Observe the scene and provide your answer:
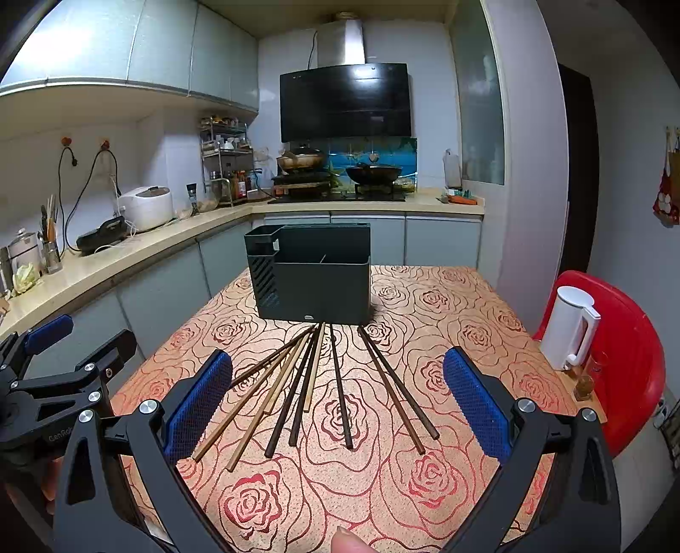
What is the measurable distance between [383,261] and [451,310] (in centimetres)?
83.3

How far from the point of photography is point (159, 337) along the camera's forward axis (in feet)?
2.432

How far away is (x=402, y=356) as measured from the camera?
0.364m

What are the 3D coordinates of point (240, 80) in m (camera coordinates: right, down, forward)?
(-0.652, -1.334, 1.291)

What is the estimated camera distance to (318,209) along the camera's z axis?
1254 mm

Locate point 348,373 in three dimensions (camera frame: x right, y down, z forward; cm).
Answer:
(1.5, 12.8, 34.0)

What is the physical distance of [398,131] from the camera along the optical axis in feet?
4.592

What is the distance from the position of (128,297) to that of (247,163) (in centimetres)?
139.6

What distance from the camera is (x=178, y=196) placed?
1204 millimetres

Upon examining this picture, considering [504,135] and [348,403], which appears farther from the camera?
[504,135]

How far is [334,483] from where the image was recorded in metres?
0.191

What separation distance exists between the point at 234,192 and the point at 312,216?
598 mm

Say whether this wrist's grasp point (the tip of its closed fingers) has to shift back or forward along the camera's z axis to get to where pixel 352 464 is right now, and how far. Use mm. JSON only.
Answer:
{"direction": "forward", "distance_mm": 82}

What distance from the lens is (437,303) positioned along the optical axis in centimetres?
50.3

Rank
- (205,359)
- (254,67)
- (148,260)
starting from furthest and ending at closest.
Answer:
(254,67)
(148,260)
(205,359)

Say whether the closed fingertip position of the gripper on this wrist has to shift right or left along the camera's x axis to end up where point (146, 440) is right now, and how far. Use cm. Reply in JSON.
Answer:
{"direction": "left", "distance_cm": 5.5}

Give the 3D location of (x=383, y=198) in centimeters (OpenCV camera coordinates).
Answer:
(23.3, -41.7, 129.3)

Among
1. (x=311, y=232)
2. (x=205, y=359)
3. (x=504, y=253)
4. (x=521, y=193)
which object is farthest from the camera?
(x=504, y=253)

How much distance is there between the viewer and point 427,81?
129.7 centimetres

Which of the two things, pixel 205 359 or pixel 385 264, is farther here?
pixel 385 264

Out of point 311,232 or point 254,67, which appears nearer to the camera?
point 311,232

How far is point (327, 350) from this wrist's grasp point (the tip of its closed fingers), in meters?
0.271

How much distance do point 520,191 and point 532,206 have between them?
0.080 metres

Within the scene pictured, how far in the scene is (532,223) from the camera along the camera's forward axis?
0.801m

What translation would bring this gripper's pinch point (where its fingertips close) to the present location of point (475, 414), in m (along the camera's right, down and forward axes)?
(0.049, 0.013, -0.053)

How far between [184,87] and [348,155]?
1.131 metres

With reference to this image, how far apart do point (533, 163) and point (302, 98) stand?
1.403m
